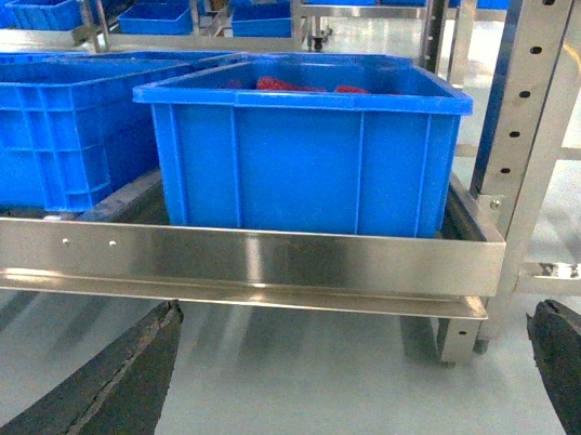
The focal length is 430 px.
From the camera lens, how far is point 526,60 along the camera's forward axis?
483 mm

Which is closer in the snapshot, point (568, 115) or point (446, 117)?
point (446, 117)

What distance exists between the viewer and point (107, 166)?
0.590 m

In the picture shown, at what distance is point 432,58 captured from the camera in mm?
1079

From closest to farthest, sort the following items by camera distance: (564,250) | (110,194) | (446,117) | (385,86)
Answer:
(446,117), (110,194), (385,86), (564,250)

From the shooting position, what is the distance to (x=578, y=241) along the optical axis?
1.091 metres

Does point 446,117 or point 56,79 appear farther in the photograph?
point 56,79

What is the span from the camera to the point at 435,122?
432mm

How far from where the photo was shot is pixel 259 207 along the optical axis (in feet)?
1.647

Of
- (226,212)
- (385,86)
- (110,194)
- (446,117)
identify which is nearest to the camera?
(446,117)

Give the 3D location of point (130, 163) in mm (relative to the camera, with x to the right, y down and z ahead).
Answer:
(-234, -79, 649)

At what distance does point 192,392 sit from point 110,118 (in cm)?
45.8

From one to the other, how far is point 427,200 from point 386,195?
0.151 ft

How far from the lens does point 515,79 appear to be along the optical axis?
19.51 inches

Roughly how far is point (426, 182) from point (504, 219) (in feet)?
0.698

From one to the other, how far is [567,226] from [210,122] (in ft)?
3.610

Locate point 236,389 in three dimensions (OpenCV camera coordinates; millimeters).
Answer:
(-91, 290, 743)

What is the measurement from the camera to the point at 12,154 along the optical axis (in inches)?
21.85

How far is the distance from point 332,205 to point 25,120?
0.375m

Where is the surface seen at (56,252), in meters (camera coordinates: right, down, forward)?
(-0.282, 0.042, 0.541)

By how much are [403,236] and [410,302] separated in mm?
89

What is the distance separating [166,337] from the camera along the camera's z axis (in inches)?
3.61

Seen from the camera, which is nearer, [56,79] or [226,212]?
[226,212]
